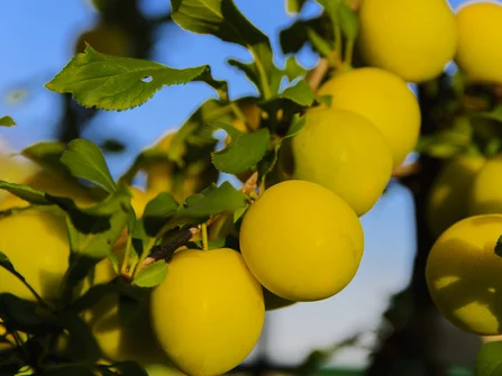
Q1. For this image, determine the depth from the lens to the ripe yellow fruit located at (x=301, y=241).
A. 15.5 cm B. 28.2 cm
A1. B

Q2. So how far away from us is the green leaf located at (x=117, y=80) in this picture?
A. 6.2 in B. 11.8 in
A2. B

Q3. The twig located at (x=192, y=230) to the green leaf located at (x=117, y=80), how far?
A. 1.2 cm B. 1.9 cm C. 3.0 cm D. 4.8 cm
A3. D

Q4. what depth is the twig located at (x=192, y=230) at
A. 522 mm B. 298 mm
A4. B

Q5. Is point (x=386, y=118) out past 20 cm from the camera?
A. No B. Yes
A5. B

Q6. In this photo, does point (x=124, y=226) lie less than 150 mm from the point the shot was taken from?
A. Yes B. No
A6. B

